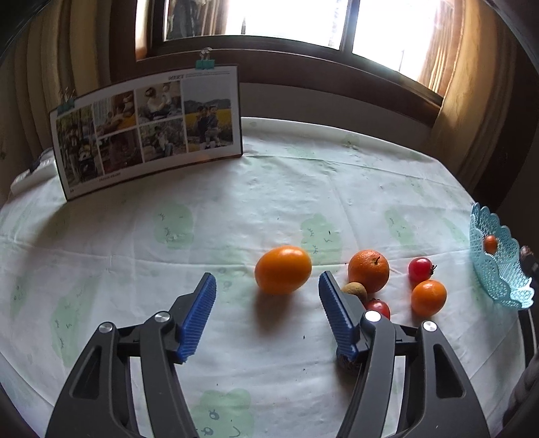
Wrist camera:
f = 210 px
> I'm about to grab the orange @ 283,270. How wide is it? A rough figure will do.
4 cm
> Which is nearer to the camera, would you say: the orange @ 283,270 or the clipped photo board?
the orange
> How far would I have to move to get from the orange @ 283,270 to the red fruit @ 421,268 in a straight line? A rough figure will do.
15 cm
